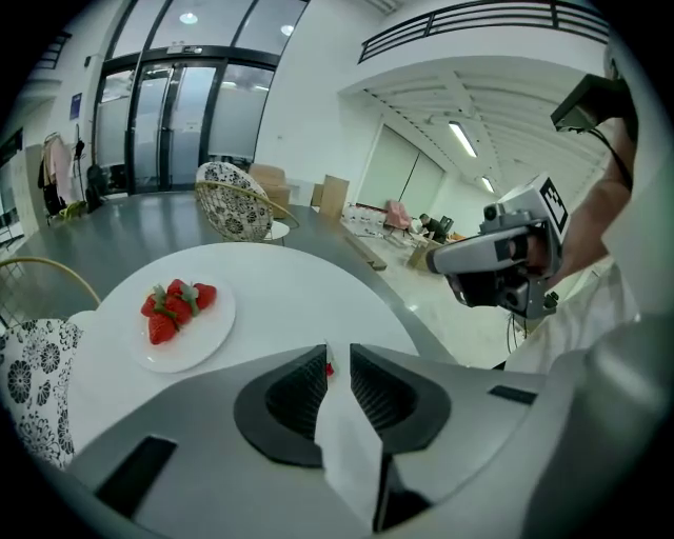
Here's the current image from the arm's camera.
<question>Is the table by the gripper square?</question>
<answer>No, it's round.</answer>
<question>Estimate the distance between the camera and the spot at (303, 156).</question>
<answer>Maybe 2.62m.</answer>
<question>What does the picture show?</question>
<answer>A gripper's view of a round white table holding a plate of strawberries, in a large room with patterned chairs, glass doors and a person holding a device at the right.</answer>
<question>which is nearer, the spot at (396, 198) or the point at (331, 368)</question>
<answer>The nearer one is the point at (331, 368).</answer>
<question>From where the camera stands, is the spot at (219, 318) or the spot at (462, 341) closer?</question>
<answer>The spot at (219, 318), it seems.</answer>
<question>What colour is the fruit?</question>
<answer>Red.</answer>
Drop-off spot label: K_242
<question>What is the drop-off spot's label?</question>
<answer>K_242</answer>
